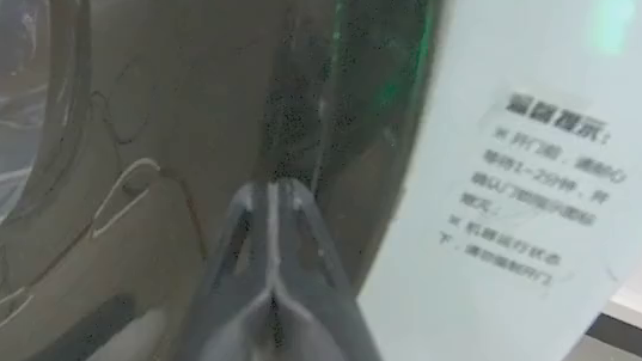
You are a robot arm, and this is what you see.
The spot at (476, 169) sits 133 mm from the camera.
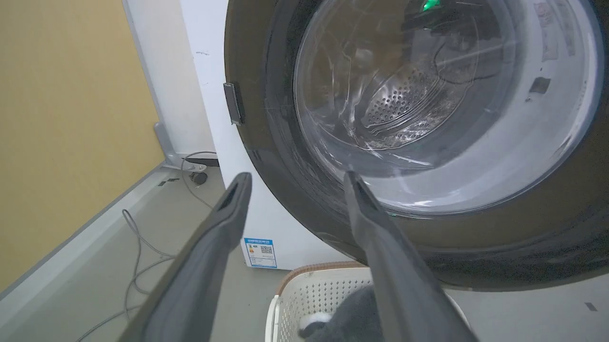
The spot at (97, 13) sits 697 mm from the camera.
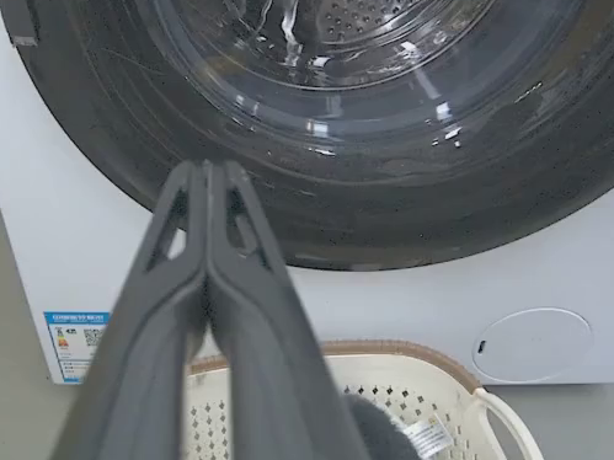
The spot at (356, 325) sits 612 mm from the camera.
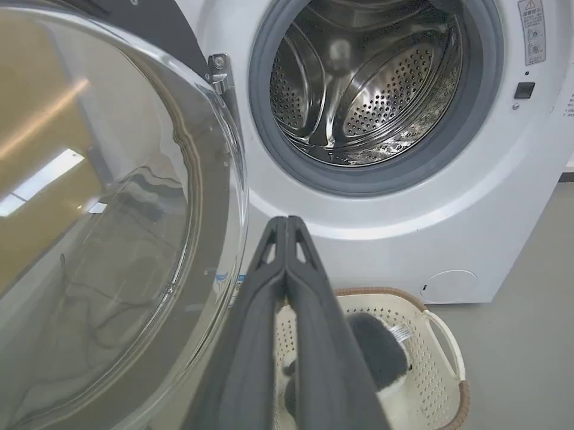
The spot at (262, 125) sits 422 mm from the camera.
